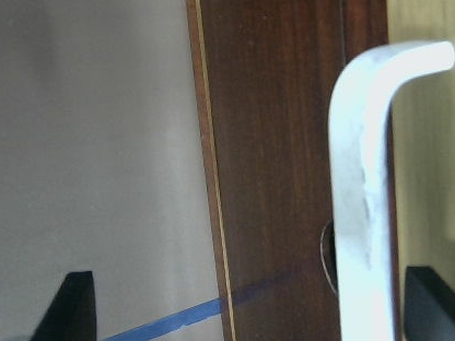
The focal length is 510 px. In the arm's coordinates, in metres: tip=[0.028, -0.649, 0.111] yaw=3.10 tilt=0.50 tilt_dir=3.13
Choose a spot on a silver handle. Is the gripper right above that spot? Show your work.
Silver handle: at (362, 184)
Going straight down, the gripper lands at: (125, 192)
Error right in the picture ≈ 0.006 m
Error up in the picture ≈ 0.040 m
Picture right, in the arm's axes = (cos(yaw), sin(yaw)) = (cos(3.10), sin(3.10)) = (-0.999, 0.042)
Picture up, in the arm's axes = (-sin(yaw), cos(yaw)) = (-0.042, -0.999)
Move = error right · picture right + error up · picture up = 0.006 · (-0.999, 0.042) + 0.040 · (-0.042, -0.999) = (-0.008, -0.040) m
Target = tip + move = (0.028, -0.649) + (-0.008, -0.040) = (0.020, -0.689) m
Length of the move = √((-0.008)² + (-0.040)²) = 0.041 m
Lined up (within 0.02 m)? 0.041 ≥ 0.02, so no
